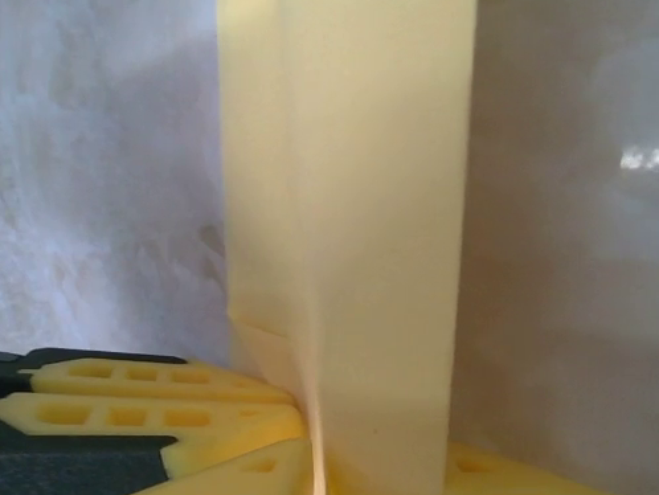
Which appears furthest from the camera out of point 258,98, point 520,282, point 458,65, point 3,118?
point 3,118

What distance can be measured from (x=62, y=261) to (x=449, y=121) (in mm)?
214

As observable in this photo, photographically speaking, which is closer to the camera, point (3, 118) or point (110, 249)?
point (110, 249)

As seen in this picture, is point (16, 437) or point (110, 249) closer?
point (16, 437)

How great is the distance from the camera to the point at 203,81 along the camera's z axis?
13.4 centimetres

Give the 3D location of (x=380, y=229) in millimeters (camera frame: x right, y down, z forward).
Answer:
(7, -2, 74)

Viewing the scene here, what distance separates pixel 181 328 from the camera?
169mm

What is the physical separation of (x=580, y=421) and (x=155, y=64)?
0.447ft

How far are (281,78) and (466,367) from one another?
0.07 meters

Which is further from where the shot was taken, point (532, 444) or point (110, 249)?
point (110, 249)

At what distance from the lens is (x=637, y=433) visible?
0.07m

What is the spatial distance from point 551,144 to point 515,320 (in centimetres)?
3.0

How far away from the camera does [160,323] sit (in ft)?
0.59

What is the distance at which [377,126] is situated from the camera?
2.81 inches

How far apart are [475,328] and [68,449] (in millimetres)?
75

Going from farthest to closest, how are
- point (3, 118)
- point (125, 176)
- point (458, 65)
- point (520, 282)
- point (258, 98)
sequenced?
point (3, 118), point (125, 176), point (258, 98), point (520, 282), point (458, 65)

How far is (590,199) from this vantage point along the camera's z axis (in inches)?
2.92

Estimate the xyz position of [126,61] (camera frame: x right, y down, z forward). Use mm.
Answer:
(-60, -55, 159)

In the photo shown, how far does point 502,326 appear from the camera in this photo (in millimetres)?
88

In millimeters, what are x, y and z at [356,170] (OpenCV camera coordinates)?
(4, -11, 75)

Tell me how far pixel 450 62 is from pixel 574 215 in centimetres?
3.1

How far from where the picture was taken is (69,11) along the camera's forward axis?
0.586 ft

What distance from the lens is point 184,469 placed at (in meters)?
0.09
